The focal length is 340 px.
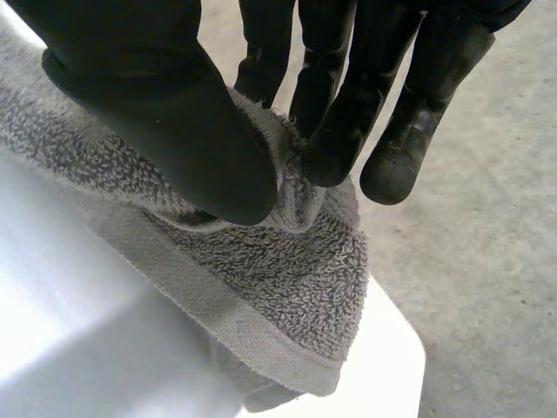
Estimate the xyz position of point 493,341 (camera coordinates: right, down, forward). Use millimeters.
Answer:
(427, 266, 666)

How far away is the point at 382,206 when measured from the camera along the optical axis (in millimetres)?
698

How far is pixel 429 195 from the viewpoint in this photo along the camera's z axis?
650 mm

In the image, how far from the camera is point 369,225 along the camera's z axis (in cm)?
72.2

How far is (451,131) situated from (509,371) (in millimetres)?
483

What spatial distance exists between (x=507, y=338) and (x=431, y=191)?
1.051ft

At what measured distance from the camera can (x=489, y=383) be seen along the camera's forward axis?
0.69m

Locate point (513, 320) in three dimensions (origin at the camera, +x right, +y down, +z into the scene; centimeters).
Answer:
(44.9, 21.4, 63.8)

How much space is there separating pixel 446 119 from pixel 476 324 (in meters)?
0.40

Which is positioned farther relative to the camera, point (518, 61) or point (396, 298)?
point (396, 298)

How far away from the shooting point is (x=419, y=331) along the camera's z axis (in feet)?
2.39

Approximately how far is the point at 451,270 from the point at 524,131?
0.919ft

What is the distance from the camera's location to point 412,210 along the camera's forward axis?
0.67 m

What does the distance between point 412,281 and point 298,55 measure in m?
0.52

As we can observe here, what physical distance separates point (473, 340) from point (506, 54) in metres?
0.53

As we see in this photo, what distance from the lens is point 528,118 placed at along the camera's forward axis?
1.801 ft

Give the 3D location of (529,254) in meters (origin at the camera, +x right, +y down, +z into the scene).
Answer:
(0.448, 0.086, 0.599)

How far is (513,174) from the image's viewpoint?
1.899ft

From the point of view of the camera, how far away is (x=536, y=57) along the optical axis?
1.720 ft
